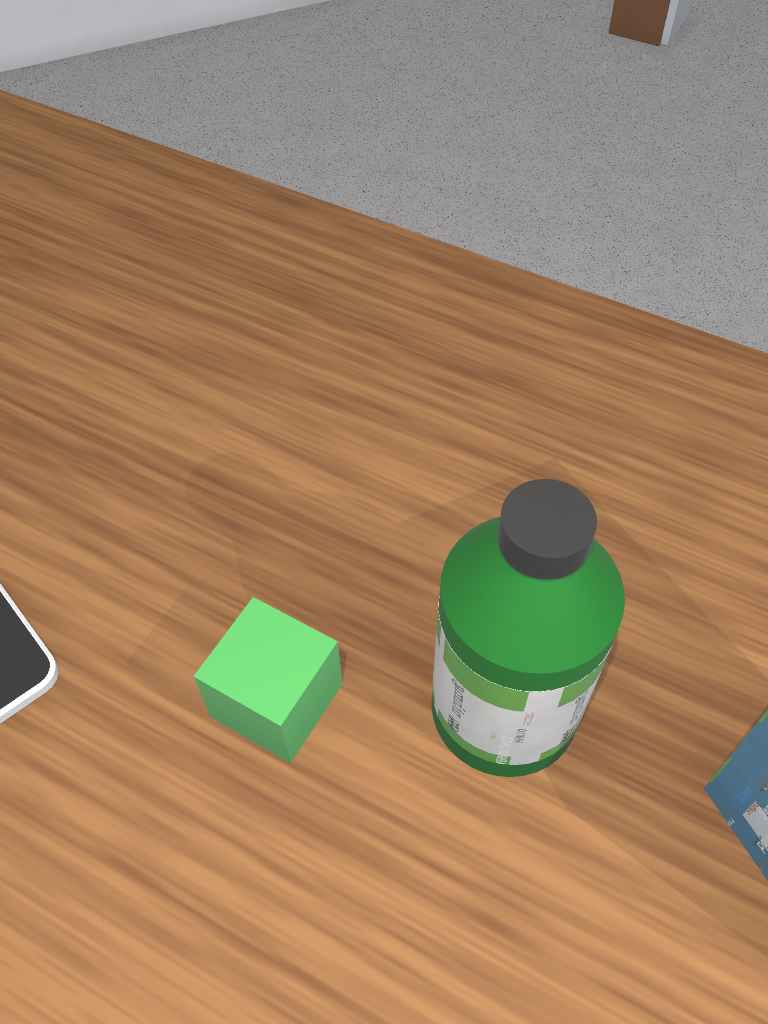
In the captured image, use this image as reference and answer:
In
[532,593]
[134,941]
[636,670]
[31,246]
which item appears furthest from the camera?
[31,246]

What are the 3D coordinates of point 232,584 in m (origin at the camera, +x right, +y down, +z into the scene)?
(-0.073, 0.035, 0.455)

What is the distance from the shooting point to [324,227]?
0.603 meters

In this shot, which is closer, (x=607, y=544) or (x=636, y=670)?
(x=636, y=670)

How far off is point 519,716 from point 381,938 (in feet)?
0.343

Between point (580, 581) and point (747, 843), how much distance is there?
0.505ft

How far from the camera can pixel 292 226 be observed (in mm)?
604

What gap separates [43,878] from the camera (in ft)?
1.243

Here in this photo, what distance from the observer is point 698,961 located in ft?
1.177

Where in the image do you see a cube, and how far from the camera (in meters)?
(270, 679), 0.381 meters

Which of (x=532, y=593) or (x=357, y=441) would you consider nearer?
(x=532, y=593)

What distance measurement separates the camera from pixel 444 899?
37.3cm

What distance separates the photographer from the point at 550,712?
0.345 m

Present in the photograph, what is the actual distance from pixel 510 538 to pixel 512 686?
0.205ft

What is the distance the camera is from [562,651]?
0.313 meters

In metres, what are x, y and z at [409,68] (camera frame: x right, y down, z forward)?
(0.062, -1.087, 2.319)

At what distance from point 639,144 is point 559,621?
6.845ft

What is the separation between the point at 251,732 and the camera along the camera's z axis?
400 mm
